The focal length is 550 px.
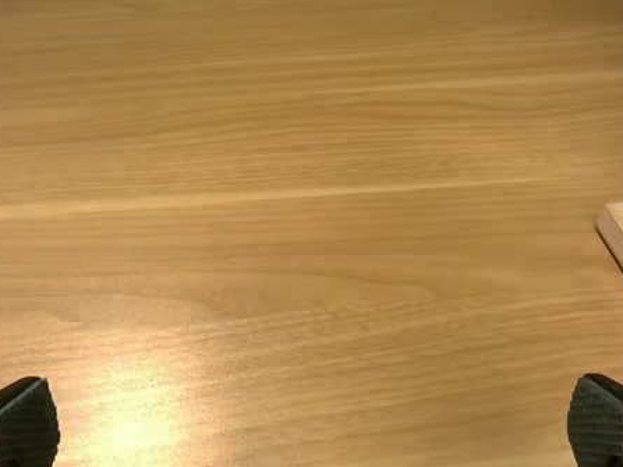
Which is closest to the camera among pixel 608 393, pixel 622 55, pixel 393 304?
pixel 608 393

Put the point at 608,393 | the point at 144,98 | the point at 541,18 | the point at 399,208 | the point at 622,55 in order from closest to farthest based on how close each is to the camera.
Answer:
the point at 608,393
the point at 399,208
the point at 144,98
the point at 622,55
the point at 541,18

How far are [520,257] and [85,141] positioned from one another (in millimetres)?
268

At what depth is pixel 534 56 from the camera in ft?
1.414

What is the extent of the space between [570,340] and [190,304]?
0.573ft

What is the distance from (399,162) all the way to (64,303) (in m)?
0.202

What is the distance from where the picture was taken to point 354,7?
489 millimetres

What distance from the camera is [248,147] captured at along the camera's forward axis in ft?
1.124

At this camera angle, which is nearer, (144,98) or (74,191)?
(74,191)

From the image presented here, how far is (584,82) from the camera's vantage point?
15.92 inches

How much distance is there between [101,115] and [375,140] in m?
0.185

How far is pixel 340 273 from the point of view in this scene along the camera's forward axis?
0.272 metres

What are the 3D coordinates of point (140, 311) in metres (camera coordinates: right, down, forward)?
(-0.080, 0.036, 0.253)

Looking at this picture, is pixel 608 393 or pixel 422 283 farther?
pixel 422 283

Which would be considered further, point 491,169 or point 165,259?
point 491,169

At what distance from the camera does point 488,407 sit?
224 mm

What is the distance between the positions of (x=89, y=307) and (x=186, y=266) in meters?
0.048

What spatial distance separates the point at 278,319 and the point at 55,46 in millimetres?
322

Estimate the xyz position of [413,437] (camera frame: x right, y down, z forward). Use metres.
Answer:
(0.040, 0.079, 0.215)

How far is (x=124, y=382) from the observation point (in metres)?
0.228

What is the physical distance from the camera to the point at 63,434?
212 mm

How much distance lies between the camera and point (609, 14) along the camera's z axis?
1.608ft

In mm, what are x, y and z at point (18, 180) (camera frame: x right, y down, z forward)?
(-172, -31, 316)
